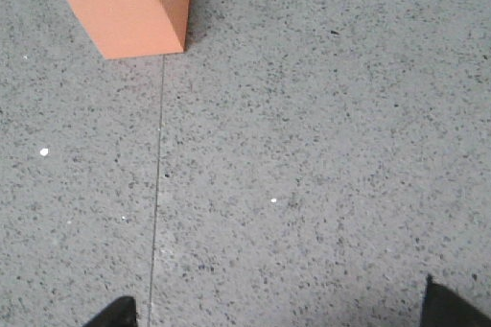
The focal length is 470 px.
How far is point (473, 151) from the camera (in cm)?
27.8
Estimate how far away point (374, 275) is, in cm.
25.5
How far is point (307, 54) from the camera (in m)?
0.326
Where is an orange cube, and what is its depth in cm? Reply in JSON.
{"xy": [132, 15], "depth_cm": 31.2}
